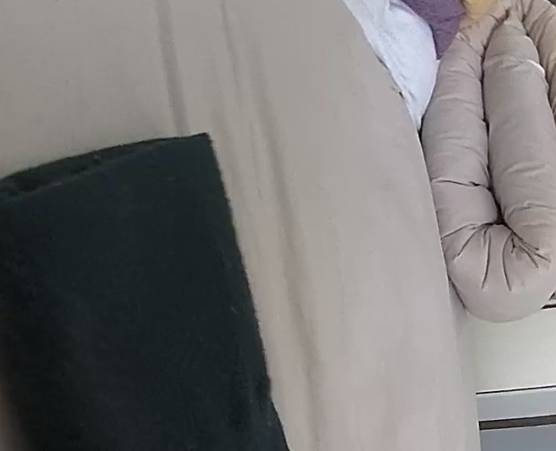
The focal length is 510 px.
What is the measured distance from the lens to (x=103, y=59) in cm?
19.3

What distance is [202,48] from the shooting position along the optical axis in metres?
0.272

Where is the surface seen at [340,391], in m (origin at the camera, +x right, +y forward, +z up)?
(0.042, 0.322, -0.109)

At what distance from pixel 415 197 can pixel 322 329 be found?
1.648ft

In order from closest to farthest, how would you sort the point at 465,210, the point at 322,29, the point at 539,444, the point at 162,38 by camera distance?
the point at 162,38, the point at 322,29, the point at 465,210, the point at 539,444

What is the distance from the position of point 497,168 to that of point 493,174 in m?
0.016

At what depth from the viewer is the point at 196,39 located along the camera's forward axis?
0.886 ft

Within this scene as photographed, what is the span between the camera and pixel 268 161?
30.3 cm

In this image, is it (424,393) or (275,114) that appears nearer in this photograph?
(275,114)

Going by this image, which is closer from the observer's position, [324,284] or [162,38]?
[162,38]

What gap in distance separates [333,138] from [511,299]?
0.713 metres

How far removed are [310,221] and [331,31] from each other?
0.292 m

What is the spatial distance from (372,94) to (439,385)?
1.420ft

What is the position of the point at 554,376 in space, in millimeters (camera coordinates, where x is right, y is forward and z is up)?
(1343, 2095, -647)

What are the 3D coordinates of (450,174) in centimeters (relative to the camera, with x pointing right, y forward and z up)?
(34.7, 98.8, 11.4)

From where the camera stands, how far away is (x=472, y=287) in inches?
38.50

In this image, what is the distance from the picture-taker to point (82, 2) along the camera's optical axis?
0.191 metres

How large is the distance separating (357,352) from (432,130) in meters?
0.768

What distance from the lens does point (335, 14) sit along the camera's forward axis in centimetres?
58.7

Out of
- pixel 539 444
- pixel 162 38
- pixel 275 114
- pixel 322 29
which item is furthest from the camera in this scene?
pixel 539 444

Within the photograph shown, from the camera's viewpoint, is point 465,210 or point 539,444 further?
point 539,444

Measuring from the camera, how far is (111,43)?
7.92 inches

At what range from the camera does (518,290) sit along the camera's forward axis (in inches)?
36.94
